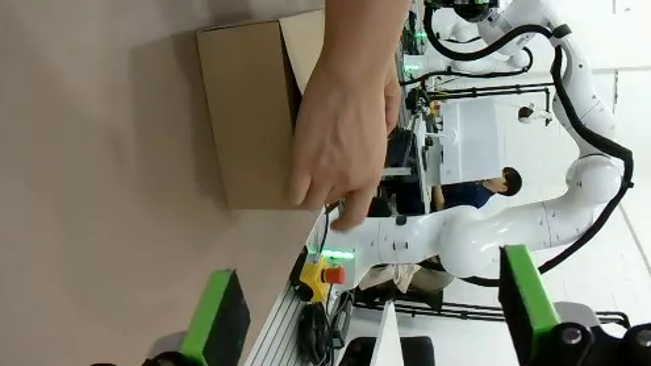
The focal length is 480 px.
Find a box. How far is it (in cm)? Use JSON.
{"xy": [249, 119], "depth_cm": 43.1}
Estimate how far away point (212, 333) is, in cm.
11.0
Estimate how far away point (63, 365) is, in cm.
23.1
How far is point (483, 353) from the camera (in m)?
2.71
